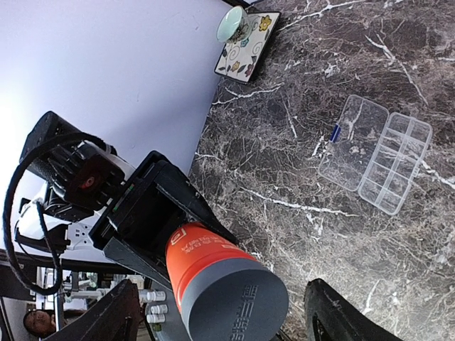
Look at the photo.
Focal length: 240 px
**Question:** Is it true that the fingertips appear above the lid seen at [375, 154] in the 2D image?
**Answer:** No.

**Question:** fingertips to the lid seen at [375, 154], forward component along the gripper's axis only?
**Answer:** 21.9 cm.

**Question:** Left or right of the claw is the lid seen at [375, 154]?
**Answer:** For the lid seen at [375, 154], it's right.

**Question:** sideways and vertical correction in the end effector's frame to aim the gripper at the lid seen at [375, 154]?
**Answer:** Move 21.8 cm right and 2.0 cm down.

